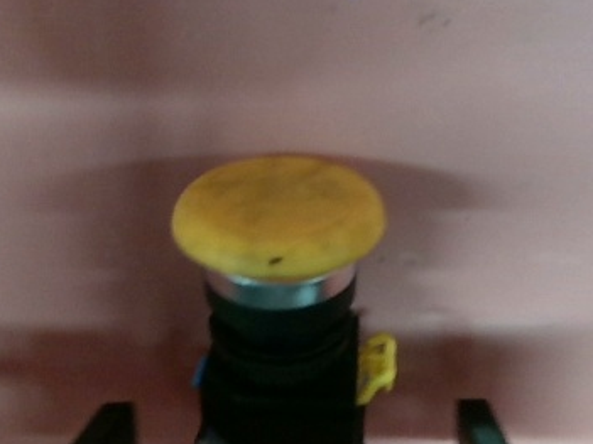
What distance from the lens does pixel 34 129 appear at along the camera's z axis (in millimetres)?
139

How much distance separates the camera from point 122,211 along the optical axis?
0.145m

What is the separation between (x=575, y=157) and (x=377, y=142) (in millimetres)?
40

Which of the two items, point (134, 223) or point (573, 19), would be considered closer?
point (573, 19)

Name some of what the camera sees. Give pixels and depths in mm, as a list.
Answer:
- button (279, 335): 121 mm

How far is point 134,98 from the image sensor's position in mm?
133

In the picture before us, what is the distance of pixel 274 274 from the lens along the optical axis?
0.109 m

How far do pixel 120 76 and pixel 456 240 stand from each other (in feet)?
0.254

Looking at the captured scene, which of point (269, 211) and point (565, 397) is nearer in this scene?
point (269, 211)

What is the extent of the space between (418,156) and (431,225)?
0.016 meters

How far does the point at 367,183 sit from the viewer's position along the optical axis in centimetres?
12.6

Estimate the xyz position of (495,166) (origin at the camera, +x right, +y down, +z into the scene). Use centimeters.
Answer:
(4.1, -1.1, 13.1)

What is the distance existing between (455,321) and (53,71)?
101 mm

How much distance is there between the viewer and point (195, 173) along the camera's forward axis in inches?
5.47

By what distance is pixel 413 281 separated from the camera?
14.4cm

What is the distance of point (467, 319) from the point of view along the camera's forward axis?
0.483 ft

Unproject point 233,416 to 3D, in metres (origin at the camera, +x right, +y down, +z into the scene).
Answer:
(-0.012, 0.038, 0.130)
